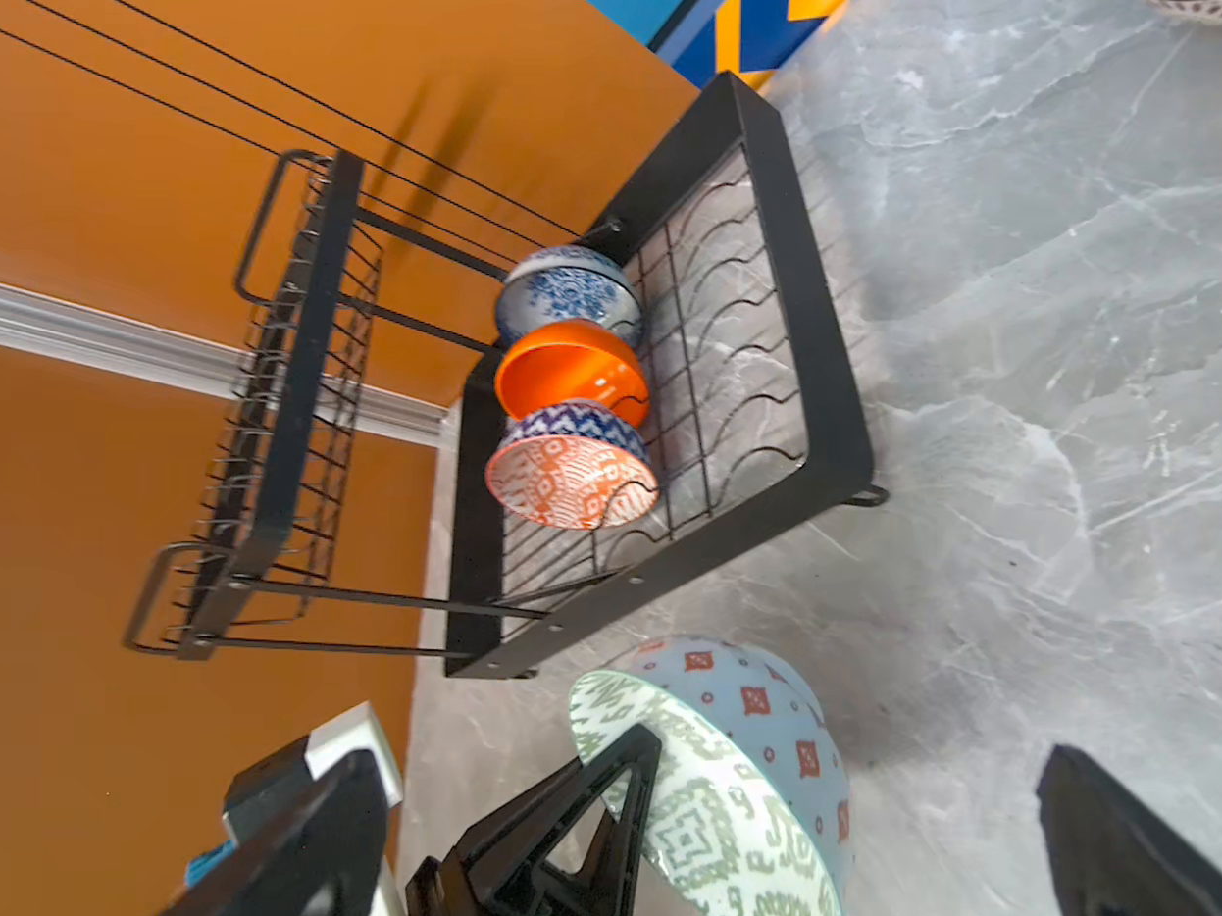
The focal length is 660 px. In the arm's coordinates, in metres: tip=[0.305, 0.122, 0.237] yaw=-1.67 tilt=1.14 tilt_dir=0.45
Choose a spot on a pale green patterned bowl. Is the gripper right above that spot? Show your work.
Pale green patterned bowl: at (768, 895)
Where the gripper would land: (1186, 743)
Offset right in the picture ~ -0.127 m
Offset up in the picture ~ -0.048 m
Picture right, in the arm's axes = (cos(yaw), sin(yaw)) = (cos(-1.67), sin(-1.67)) = (-0.099, -0.995)
Picture up, in the arm's axes = (-sin(yaw), cos(yaw)) = (0.995, -0.099)
Move = offset right * picture right + offset up * picture up = -0.127 * (-0.099, -0.995) + (-0.048) * (0.995, -0.099) = (-0.035, 0.131) m
Goal = tip + move = (0.305, 0.122) + (-0.035, 0.131) = (0.270, 0.253) m
Distance to move = sqrt((-0.035)**2 + 0.131**2) = 0.136 m
Lined up (within 0.02 m)? 0.136 >= 0.02, so no
